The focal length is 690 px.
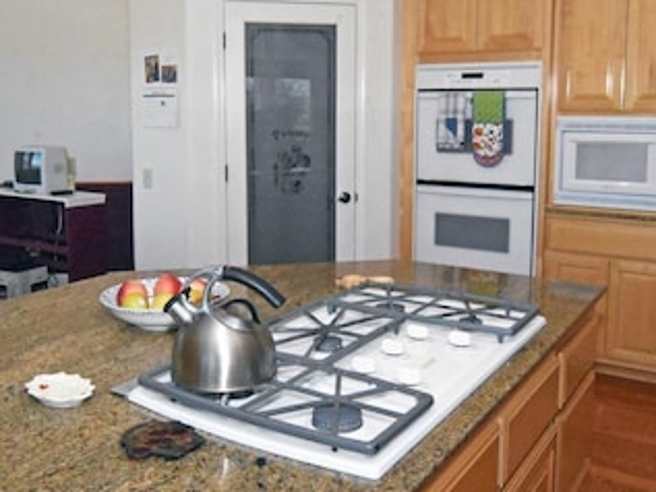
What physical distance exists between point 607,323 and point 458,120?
4.37 feet

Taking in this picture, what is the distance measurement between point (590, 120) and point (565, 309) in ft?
6.45

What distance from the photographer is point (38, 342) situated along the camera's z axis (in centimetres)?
161

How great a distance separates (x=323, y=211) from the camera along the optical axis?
12.9 feet

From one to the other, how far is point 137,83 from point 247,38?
2.19 ft

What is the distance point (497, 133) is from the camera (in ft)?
12.1

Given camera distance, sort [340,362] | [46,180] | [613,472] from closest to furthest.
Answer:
[340,362] → [613,472] → [46,180]

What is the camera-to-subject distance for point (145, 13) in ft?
12.0

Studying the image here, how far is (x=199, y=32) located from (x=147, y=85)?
431 millimetres

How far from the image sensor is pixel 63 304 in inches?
75.2

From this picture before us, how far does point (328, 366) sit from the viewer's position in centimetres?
136

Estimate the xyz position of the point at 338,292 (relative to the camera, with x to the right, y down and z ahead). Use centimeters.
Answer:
(3, 13, 198)

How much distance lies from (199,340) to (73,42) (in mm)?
4524

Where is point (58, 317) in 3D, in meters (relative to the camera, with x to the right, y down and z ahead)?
(-0.69, 0.18, 1.80)

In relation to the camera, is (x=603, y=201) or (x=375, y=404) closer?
(x=375, y=404)

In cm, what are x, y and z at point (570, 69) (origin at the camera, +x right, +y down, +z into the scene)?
(127, -93, 357)

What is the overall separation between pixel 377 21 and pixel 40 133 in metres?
2.84

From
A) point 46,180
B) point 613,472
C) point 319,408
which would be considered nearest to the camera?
point 319,408

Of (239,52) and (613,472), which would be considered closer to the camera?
(613,472)

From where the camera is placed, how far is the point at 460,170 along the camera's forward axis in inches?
151

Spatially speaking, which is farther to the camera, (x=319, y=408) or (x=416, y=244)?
(x=416, y=244)

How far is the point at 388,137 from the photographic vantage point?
153 inches

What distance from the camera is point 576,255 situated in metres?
3.67
